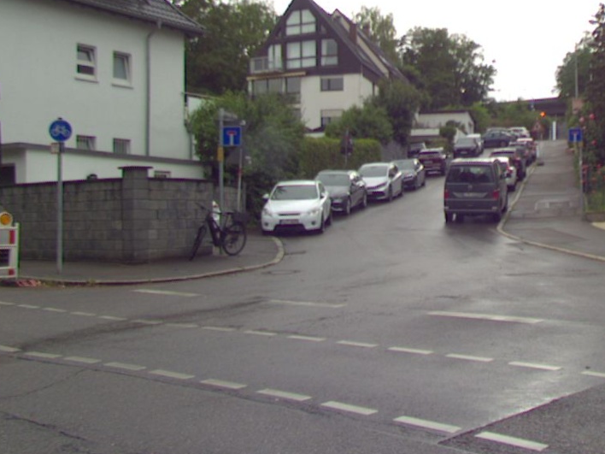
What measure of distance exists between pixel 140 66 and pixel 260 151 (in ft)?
19.2

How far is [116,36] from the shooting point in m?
29.6

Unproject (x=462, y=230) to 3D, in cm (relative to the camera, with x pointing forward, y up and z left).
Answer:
(2655, -11, -508)

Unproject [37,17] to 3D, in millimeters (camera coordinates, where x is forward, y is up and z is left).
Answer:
(27184, 6238, 7976)

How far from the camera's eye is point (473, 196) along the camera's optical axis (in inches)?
1052

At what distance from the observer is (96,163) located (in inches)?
977

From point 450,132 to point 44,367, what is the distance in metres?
54.2

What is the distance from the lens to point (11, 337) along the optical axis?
10476mm

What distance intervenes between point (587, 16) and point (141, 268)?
21366mm

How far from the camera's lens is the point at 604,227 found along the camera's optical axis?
935 inches

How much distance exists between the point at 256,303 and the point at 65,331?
2663 millimetres

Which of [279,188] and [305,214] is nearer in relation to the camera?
[305,214]

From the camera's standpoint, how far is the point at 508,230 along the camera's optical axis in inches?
984

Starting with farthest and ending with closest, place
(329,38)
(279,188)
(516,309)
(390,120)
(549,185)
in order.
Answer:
1. (329,38)
2. (390,120)
3. (549,185)
4. (279,188)
5. (516,309)

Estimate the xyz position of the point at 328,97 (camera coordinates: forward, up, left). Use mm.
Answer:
(68720, 10108, -2239)

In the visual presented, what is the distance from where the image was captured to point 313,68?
228ft

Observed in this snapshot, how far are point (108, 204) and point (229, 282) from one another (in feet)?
14.1

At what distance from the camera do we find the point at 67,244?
19.4 metres

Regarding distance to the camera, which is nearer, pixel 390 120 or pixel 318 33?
pixel 390 120

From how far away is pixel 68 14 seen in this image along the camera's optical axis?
2807 centimetres

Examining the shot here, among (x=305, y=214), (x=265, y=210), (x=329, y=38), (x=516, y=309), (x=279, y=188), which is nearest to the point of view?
(x=516, y=309)

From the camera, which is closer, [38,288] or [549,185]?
[38,288]

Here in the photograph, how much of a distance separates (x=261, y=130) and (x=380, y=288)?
15974mm
